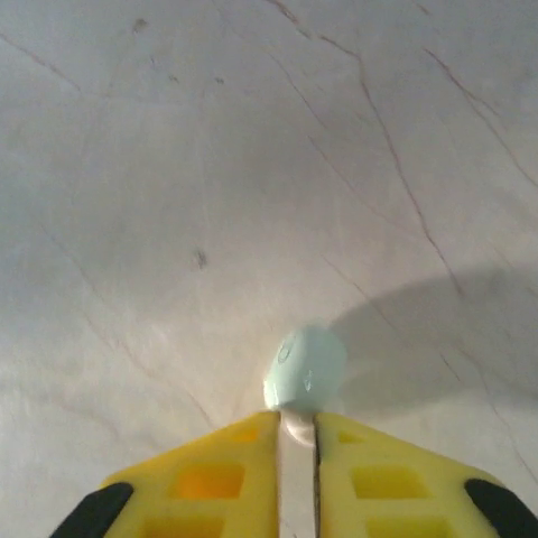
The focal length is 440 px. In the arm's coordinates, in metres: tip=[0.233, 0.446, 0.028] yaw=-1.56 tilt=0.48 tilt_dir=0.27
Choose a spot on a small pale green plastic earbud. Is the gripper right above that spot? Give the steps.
Small pale green plastic earbud: at (306, 371)
Where the gripper would land: (305, 415)
Error right in the picture ≈ 0.001 m
Error up in the picture ≈ 0.012 m
Picture right, in the arm's axes = (cos(yaw), sin(yaw)) = (cos(-1.56), sin(-1.56)) = (0.011, -1.000)
Picture up, in the arm's axes = (-sin(yaw), cos(yaw)) = (1.000, 0.011)
Move = error right · picture right + error up · picture up = 0.001 · (0.011, -1.000) + 0.012 · (1.000, 0.011) = (0.012, -0.001) m
New position = tip + move = (0.233, 0.446) + (0.012, -0.001) = (0.245, 0.445) m
Distance to move = √(0.012² + (-0.001)²) = 0.012 m
Lined up (within 0.02 m)? 0.012 < 0.02, so yes
